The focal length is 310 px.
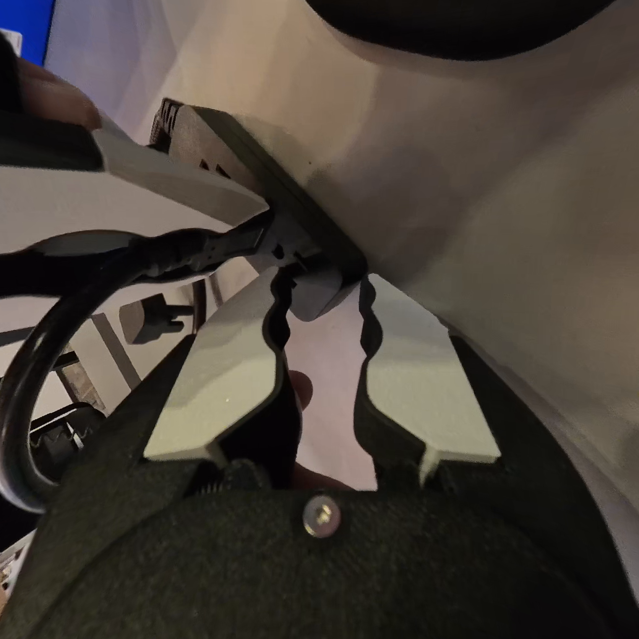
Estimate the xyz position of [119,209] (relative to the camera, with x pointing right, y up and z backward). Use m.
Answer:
(-0.054, 0.030, -0.082)

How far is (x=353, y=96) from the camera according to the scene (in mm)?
119

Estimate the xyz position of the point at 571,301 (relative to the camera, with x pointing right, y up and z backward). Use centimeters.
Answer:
(8.6, 0.7, -10.3)

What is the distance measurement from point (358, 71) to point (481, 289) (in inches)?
3.86

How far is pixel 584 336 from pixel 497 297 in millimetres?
30

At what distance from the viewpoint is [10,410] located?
8.2 cm

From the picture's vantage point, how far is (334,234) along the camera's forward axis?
13.5 centimetres

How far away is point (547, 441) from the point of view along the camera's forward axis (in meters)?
0.064

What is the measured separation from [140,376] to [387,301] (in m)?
0.346

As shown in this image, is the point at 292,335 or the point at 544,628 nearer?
the point at 544,628

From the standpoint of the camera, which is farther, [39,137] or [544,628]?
[39,137]

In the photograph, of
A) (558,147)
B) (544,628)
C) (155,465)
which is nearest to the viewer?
(544,628)

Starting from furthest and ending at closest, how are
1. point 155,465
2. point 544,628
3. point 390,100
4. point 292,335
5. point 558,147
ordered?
point 292,335
point 390,100
point 558,147
point 155,465
point 544,628

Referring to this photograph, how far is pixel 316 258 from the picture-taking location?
0.427 feet

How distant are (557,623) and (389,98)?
14.2 centimetres

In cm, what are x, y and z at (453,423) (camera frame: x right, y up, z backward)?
(2.9, -2.2, -6.8)

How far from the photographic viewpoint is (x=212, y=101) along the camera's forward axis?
6.33 inches

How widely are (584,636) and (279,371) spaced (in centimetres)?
6.4

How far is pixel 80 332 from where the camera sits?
1.409ft

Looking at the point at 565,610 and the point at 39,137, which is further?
the point at 39,137

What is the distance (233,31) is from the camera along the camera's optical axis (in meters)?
0.139

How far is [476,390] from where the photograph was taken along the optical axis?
0.075m

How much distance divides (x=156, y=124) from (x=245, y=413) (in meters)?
0.163
